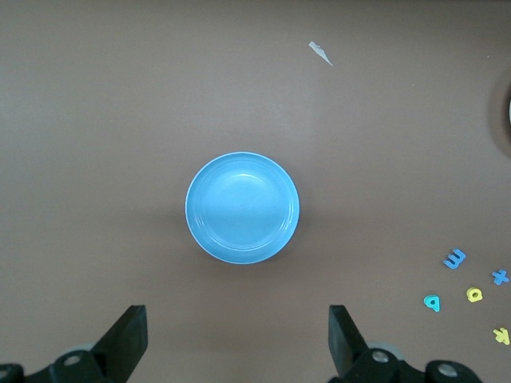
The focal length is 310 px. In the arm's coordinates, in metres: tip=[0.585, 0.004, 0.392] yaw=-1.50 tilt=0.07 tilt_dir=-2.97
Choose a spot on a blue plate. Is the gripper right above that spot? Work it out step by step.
Blue plate: at (242, 207)
Spot straight below the gripper: (250, 196)
Offset right in the image: about -0.015 m
Offset up in the image: about -0.019 m
Image right, in the arm's axes = (cos(yaw), sin(yaw)) = (cos(-1.50), sin(-1.50)) = (0.071, -0.997)
Image up, in the arm's axes = (-sin(yaw), cos(yaw)) = (0.997, 0.071)
Move = offset right * image right + offset up * image up = -0.015 * (0.071, -0.997) + (-0.019) * (0.997, 0.071) = (-0.020, 0.014) m
Goal = tip + move = (0.585, 0.004) + (-0.020, 0.014) = (0.565, 0.018) m
Distance to move = sqrt((-0.020)^2 + 0.014^2) = 0.024 m
Lined up (within 0.02 m)? 0.024 >= 0.02, so no
